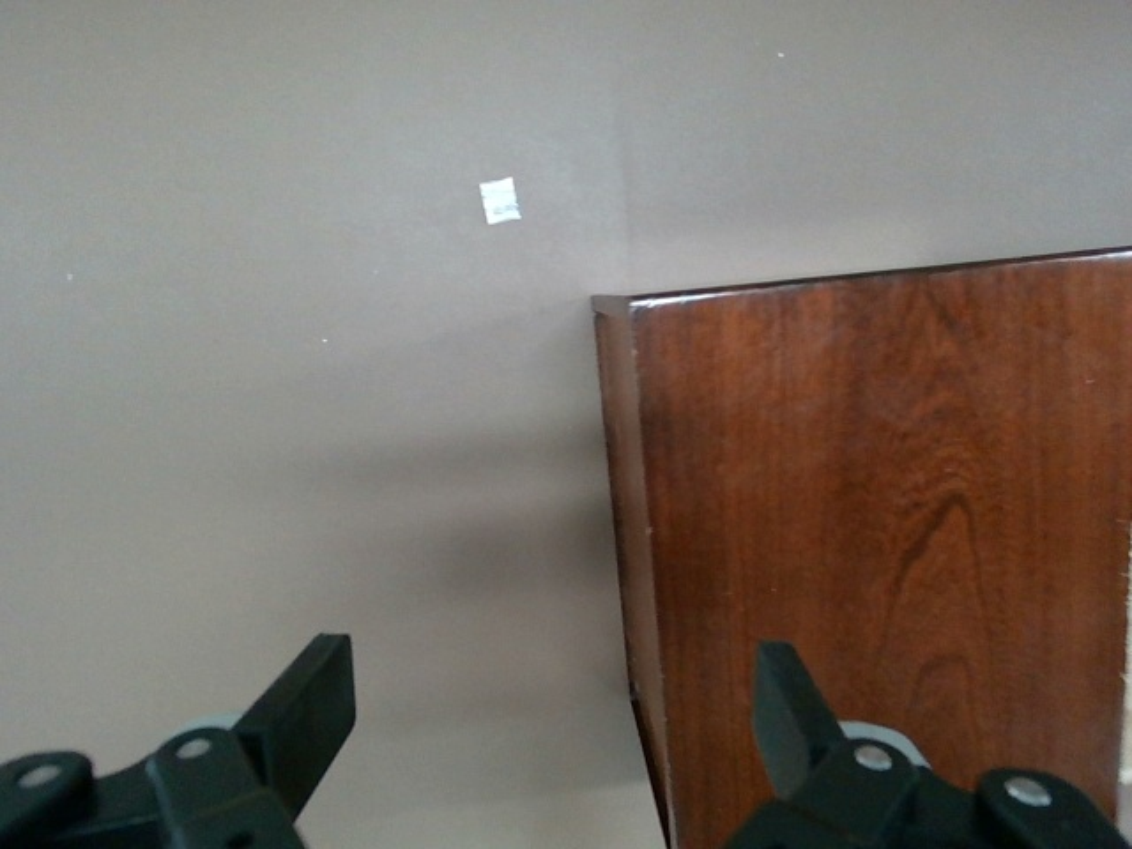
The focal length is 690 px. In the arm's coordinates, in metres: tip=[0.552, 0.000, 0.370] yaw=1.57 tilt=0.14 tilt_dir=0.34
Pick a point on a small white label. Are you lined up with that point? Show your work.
Small white label: pixel (501, 202)
Spot straight below the gripper: (535, 407)
Gap right in the image ≈ -0.021 m
Gap up in the image ≈ 0.153 m
Image right, in the arm's axes = (cos(yaw), sin(yaw)) = (cos(1.57), sin(1.57)) = (0.001, 1.000)
Image up, in the arm's axes = (-sin(yaw), cos(yaw)) = (-1.000, 0.001)
Move = gap right × image right + gap up × image up = -0.021 × (0.001, 1.000) + 0.153 × (-1.000, 0.001) = (-0.153, -0.021) m
Goal = tip + move = (0.552, 0.000) + (-0.153, -0.021) = (0.399, -0.021) m
Length of the move = √((-0.153)² + (-0.021)²) = 0.154 m
Lined up (within 0.02 m)? 0.154 ≥ 0.02, so no
